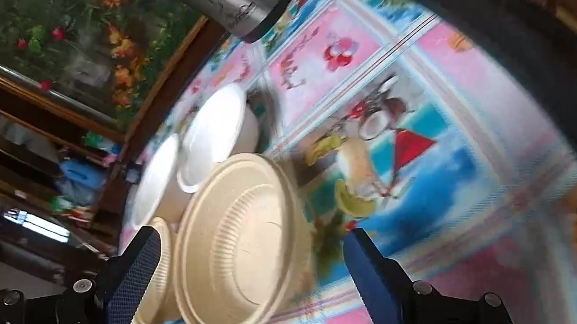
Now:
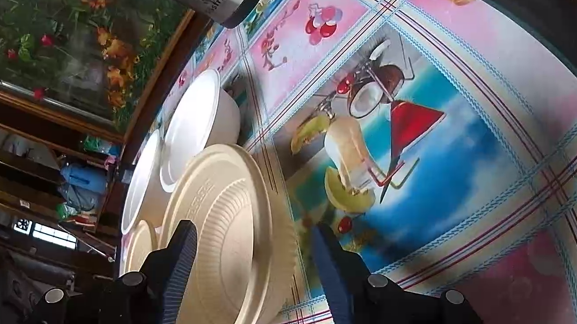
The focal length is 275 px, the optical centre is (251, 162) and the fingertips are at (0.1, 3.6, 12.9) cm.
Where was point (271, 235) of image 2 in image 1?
[293, 235]
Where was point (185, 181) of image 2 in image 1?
[209, 184]
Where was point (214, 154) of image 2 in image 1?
[241, 161]
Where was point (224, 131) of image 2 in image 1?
[244, 141]
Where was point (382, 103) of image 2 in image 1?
[388, 129]
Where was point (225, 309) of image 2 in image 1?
[238, 297]
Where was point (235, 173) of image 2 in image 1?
[258, 179]
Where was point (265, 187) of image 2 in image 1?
[291, 194]
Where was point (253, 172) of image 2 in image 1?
[281, 181]
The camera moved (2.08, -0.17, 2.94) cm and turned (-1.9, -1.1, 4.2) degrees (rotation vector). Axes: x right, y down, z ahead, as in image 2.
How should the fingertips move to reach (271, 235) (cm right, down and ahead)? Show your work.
In image 1: (293, 235)
Lens distortion: small
With the camera's turn undone = (293, 235) rotated by (1.9, 1.1, -4.2) degrees = (303, 222)
Disparity in x = 303 - 271 = 32 px
Pixels from centre = 303 - 251 = 52 px
Depth = (focal length * move right - pixels from centre * move ahead) / disparity = (275 * 2.08 - 52 * 2.94) / 32 = (572 - 152.88) / 32 = 419.12 / 32 = 13.1 cm
Right of the camera = (x - centre x) * depth / focal length = (271 - 251) * 13.1 / 275 = 1.0 cm
Down from the camera = (y - centre y) * depth / focal length = (235 - 162) * 13.1 / 275 = 3.5 cm
From the fingertips = (right, down, depth) - fingertips = (1.0, 3.5, 13.1) - (0.1, 3.6, 12.9) = (0.9, -0.1, 0.2) cm
If I closed now, would that point be between the fingertips? yes
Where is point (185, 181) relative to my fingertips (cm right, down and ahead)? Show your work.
In image 1: (209, 184)
Lens distortion: small
With the camera's turn undone = (209, 184) rotated by (1.9, 1.1, -4.2) degrees = (216, 178)
Disparity in x = 216 - 185 = 31 px
Pixels from centre = 216 - 251 = -35 px
Depth = (focal length * move right - pixels from centre * move ahead) / disparity = (275 * 2.08 - (-35) * 2.94) / 31 = (572 - (-102.9)) / 31 = 674.9 / 31 = 21.8 cm
Right of the camera ≈ -5.4 cm
Down from the camera ≈ 1.5 cm
From the fingertips = (right, down, depth) - fingertips = (-5.4, 1.5, 21.8) - (0.1, 3.6, 12.9) = (-5.5, -2.1, 8.9) cm
If I closed now, would that point be between the fingertips? no
